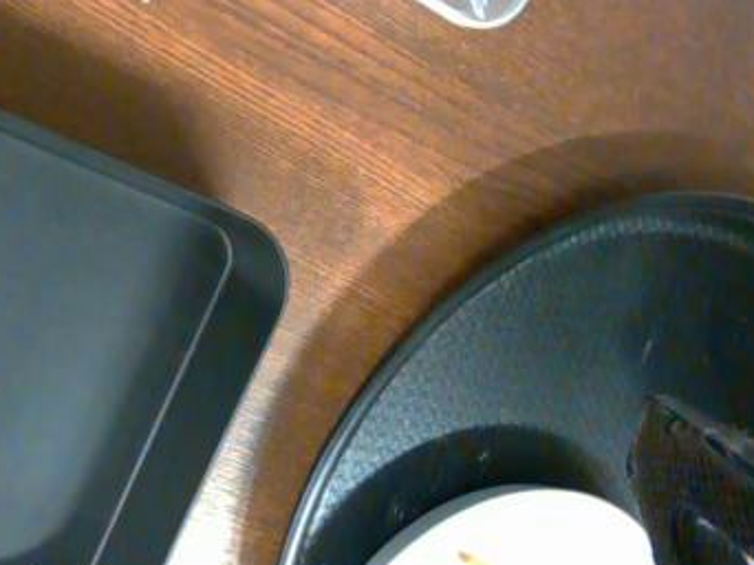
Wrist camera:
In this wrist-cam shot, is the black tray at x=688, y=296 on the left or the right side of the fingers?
right

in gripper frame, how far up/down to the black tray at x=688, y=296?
down by 5 inches

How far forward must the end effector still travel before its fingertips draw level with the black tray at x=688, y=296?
about 8 inches

